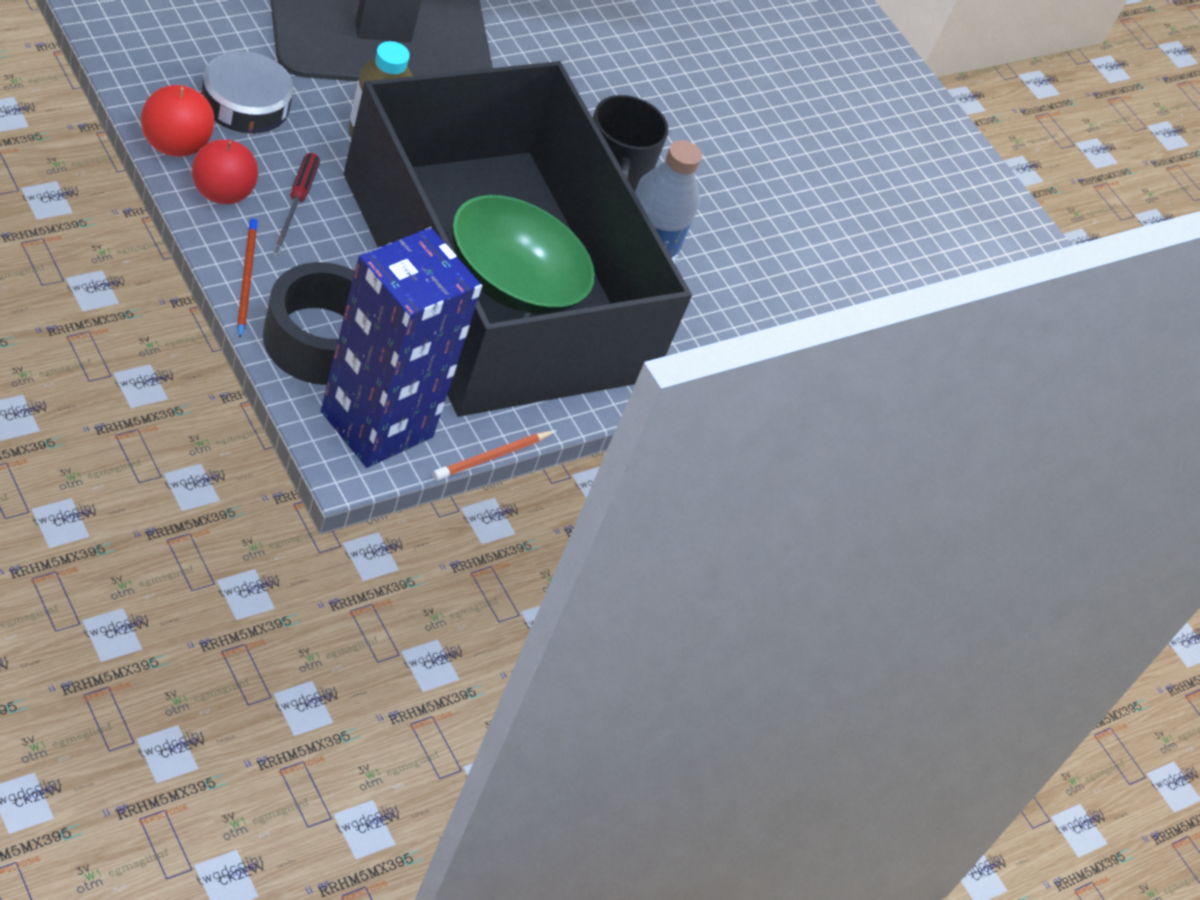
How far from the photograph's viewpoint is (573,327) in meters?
1.770

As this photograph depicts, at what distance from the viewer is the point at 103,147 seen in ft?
10.195

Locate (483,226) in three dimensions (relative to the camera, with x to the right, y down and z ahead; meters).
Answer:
(-0.109, -0.209, 1.918)

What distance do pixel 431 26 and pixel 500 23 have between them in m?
0.084

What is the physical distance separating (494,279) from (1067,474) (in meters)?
0.564

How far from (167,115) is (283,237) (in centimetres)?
15.2

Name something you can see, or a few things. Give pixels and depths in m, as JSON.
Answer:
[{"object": "pencil", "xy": [489, 455], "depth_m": 1.781}, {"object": "box", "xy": [398, 346], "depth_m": 1.628}]

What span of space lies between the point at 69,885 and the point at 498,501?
0.817m

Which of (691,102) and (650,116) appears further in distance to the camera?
(691,102)

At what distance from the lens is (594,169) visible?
1.919m

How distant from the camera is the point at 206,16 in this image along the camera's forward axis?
2.040 m

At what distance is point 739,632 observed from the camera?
1549mm

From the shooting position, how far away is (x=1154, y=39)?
399.7 cm

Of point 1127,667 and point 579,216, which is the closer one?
point 579,216

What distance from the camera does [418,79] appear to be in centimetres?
188.4

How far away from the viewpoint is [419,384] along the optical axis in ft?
5.560

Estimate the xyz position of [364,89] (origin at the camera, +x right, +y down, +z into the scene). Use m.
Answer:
(-0.214, -0.328, 1.868)

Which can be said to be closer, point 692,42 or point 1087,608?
point 1087,608
